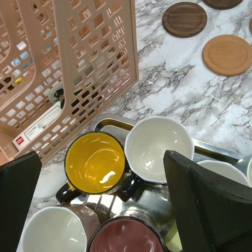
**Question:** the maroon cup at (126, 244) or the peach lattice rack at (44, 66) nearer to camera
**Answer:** the maroon cup

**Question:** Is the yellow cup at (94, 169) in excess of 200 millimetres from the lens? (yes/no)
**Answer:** yes

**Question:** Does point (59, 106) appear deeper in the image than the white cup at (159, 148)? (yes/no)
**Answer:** yes

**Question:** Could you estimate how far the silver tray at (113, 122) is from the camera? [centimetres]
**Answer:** 39.5 centimetres

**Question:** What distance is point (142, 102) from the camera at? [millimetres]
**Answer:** 408 millimetres

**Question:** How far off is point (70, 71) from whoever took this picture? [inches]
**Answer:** 10.3 inches

